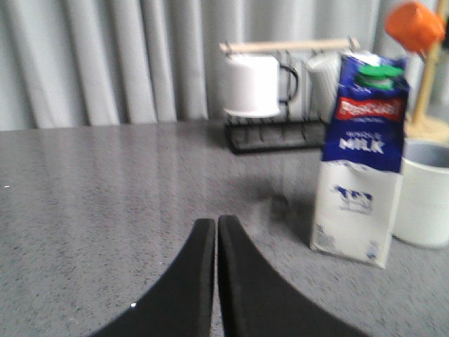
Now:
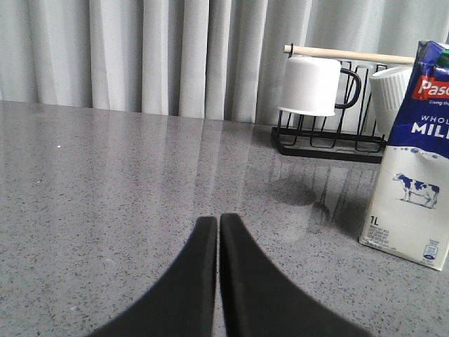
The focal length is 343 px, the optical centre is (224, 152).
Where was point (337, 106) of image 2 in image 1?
[280, 100]
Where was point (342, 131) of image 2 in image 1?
[291, 119]
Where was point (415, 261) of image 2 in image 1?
[361, 262]
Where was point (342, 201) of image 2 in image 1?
[294, 203]
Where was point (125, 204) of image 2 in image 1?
[82, 248]
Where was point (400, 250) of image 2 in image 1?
[346, 253]
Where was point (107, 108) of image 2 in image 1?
[53, 126]
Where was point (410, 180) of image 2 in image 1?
[346, 191]
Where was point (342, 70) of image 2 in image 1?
[281, 65]
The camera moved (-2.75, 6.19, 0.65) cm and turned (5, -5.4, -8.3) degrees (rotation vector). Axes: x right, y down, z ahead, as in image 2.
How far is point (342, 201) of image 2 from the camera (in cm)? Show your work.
Same point in image 1: (294, 203)
Lens distortion: small
Corrected for the turn = (294, 203) rotated by (-5, 5.4, 8.3) degrees = (319, 248)
Parallax in y = 248 - 201 = 47 px
Pixels from centre = 248 - 152 = 96 px
Depth = (focal length * move down - pixels from centre * move ahead) / parallax = (343 * 6.19 - 96 * 0.65) / 47 = (2123.17 - 62.4) / 47 = 2060.77 / 47 = 43.8 cm
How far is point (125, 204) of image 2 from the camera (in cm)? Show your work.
Same point in image 1: (82, 248)
Lens distortion: small
Corrected for the turn = (82, 248) rotated by (-5, 5.4, 8.3) degrees = (101, 258)
Parallax in y = 258 - 204 = 54 px
Pixels from centre = 258 - 152 = 106 px
Depth = (focal length * move down - pixels from centre * move ahead) / parallax = (343 * 6.19 - 106 * 0.65) / 54 = (2123.17 - 68.9) / 54 = 2054.27 / 54 = 38.0 cm
